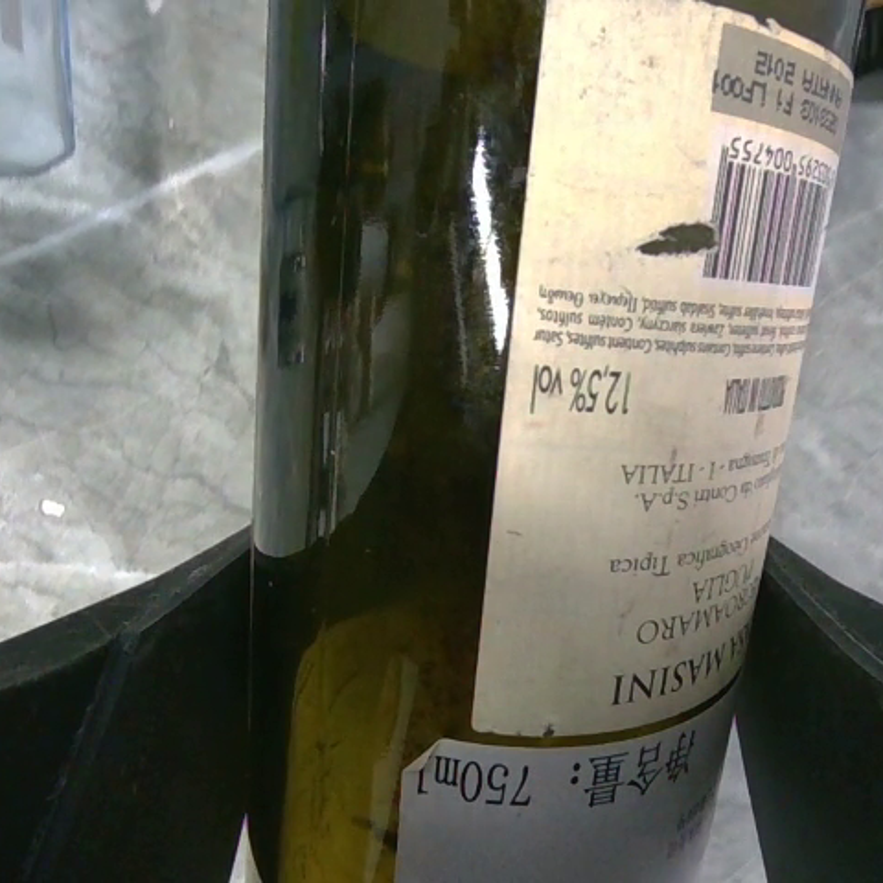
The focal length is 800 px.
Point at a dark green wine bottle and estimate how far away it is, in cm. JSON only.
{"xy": [556, 160], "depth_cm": 7.4}
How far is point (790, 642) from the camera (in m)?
0.11
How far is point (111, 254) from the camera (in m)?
0.17
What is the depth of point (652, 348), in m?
0.08
